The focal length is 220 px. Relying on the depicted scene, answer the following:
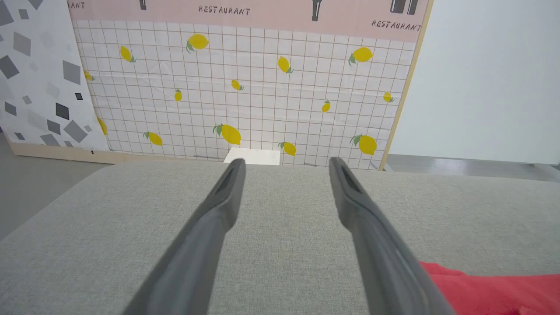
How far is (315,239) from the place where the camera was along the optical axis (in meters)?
0.256

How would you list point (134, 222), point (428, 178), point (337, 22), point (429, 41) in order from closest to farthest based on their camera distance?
point (134, 222) → point (428, 178) → point (337, 22) → point (429, 41)

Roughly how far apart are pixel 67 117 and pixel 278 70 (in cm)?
95.5

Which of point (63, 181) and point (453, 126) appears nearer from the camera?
point (63, 181)

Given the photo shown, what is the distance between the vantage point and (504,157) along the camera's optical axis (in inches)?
44.30

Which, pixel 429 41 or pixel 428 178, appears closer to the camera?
pixel 428 178

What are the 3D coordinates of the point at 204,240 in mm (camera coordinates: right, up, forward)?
(-24, -29, 68)

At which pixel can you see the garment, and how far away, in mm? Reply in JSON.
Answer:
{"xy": [494, 291], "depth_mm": 181}

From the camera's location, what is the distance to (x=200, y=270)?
62 mm

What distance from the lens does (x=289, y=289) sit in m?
0.202

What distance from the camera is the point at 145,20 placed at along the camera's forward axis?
0.727m

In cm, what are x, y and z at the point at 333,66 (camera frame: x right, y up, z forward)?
(19.9, 30.6, 78.5)

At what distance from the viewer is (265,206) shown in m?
0.305

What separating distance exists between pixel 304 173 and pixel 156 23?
0.755 metres

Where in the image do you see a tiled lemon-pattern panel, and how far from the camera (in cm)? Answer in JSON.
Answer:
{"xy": [244, 91], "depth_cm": 83.3}

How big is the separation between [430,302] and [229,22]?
85.3 centimetres

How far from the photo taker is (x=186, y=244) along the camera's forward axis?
0.063 m

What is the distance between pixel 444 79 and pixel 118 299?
1272 mm

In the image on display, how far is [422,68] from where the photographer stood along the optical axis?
935 millimetres
